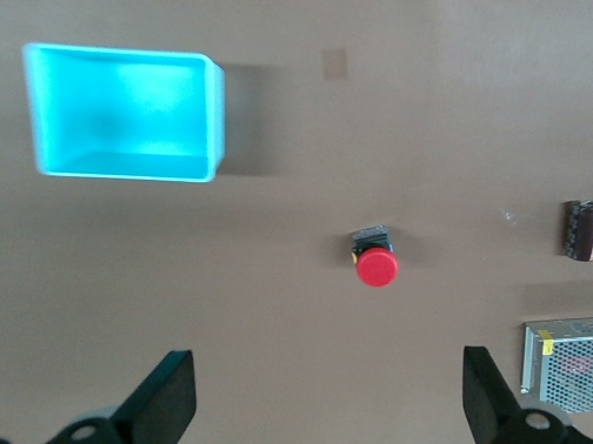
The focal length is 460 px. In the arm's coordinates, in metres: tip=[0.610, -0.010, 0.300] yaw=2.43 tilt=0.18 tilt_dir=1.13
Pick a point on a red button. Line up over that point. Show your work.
Red button: pixel (375, 264)
Spot straight below the gripper: (334, 166)
Gap right in the image ≈ 0.035 m
Gap up in the image ≈ -0.076 m
Image right, in the arm's axes = (cos(yaw), sin(yaw)) = (cos(2.43), sin(2.43)) = (-0.757, 0.653)
Image up, in the arm's axes = (-sin(yaw), cos(yaw)) = (-0.653, -0.757)
Move = gap right × image right + gap up × image up = 0.035 × (-0.757, 0.653) + (-0.076) × (-0.653, -0.757) = (0.023, 0.080) m
Goal = tip + move = (0.610, -0.010) + (0.023, 0.080) = (0.633, 0.070) m
Distance to move = √(0.023² + 0.080²) = 0.083 m
Lined up before moving (within 0.02 m)? 0.083 ≥ 0.02, so no
